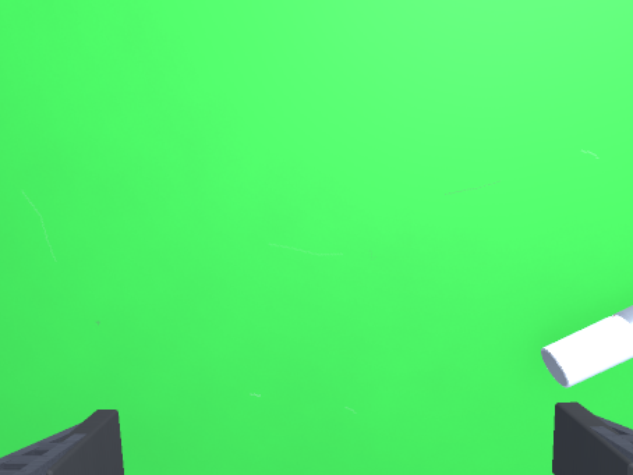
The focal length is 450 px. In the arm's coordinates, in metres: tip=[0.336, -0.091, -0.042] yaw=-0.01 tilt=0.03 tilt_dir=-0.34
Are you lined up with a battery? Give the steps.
Battery: at (628, 333)
Spot straight below the gripper: (329, 377)
Error right in the image ≈ 0.094 m
Error up in the image ≈ 0.017 m
Image right, in the arm's axes = (cos(yaw), sin(yaw)) = (cos(-0.01), sin(-0.01)) = (1.000, -0.010)
Image up, in the arm's axes = (-sin(yaw), cos(yaw)) = (0.010, 1.000)
Move = error right · image right + error up · image up = 0.094 · (1.000, -0.010) + 0.017 · (0.010, 1.000) = (0.094, 0.016) m
New position = tip + move = (0.336, -0.091) + (0.094, 0.016) = (0.430, -0.075) m
Length of the move = √(0.094² + 0.016²) = 0.095 m
Lined up (within 0.02 m)? 0.095 ≥ 0.02, so no
